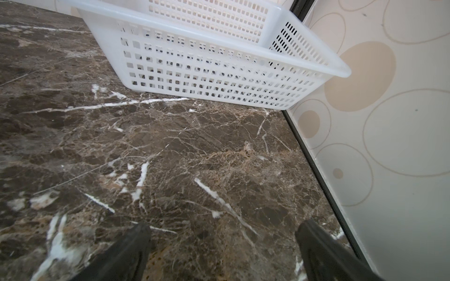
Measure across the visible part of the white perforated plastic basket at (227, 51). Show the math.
Physical size ≈ 32.0 cm
Opposite edges: (90, 30), (346, 64)
Apparent size = sqrt((346 - 90)^2 + (64 - 30)^2) = 258 px
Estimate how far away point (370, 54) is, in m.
0.247
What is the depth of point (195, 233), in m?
0.146
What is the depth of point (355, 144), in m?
0.262
